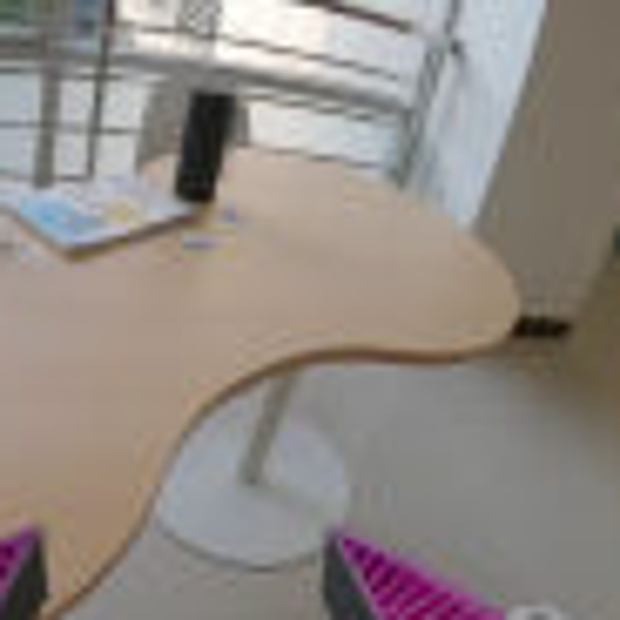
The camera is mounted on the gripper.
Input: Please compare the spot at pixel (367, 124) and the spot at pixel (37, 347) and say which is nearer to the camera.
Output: The spot at pixel (37, 347)
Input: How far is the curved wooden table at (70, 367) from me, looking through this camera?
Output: ~0.61 m
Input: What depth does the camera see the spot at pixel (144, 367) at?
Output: ~0.64 m
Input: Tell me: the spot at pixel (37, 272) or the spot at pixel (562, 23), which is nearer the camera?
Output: The spot at pixel (37, 272)
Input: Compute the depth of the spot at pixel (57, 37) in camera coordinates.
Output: ~1.82 m
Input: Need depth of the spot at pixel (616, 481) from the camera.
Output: ~2.02 m
